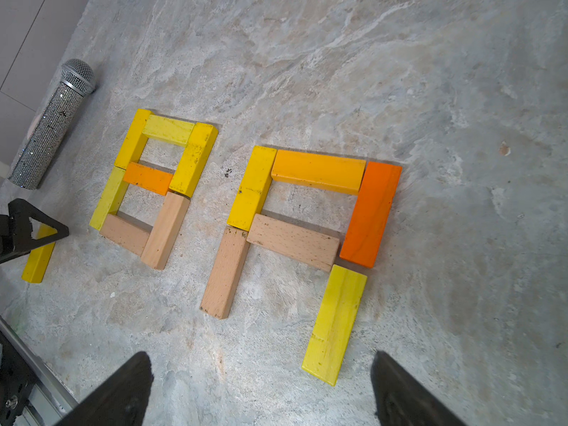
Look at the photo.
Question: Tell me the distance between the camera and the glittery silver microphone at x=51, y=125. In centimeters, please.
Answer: 39.0cm or so.

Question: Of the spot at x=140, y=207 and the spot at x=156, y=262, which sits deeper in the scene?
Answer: Probably the spot at x=140, y=207.

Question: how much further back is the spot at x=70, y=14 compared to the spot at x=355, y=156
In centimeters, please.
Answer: About 26.8cm further away.

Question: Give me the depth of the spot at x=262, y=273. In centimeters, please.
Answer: That's 25.3cm.

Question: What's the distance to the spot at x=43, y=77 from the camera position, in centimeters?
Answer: I'd say 51.4cm.

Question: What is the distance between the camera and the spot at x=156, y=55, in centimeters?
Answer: The spot at x=156, y=55 sits about 40.4cm away.

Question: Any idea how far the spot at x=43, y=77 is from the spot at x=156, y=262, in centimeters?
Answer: Looks like 59.2cm.

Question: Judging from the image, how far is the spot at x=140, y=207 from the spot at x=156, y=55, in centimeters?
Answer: Roughly 25.9cm.

